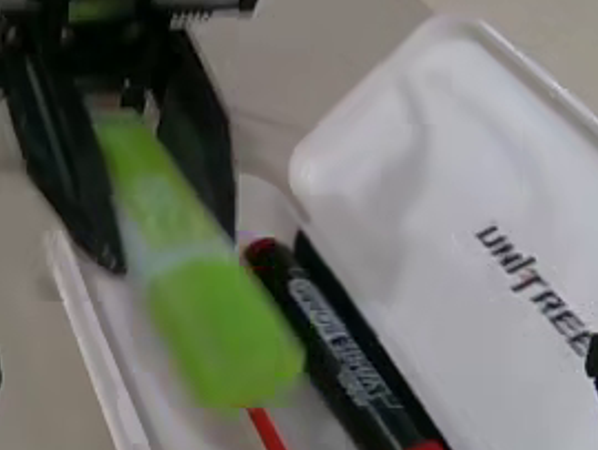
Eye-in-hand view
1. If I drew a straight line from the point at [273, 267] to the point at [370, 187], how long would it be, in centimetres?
Taking depth into account, the point at [273, 267] and the point at [370, 187] are 4.8 cm apart.
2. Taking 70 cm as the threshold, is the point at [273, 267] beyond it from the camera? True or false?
false
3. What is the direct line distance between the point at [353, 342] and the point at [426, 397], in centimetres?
Straight-line distance, the point at [353, 342] to the point at [426, 397]: 2.8 cm.
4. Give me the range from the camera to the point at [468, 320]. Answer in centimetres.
The point at [468, 320] is at a depth of 27.4 cm.
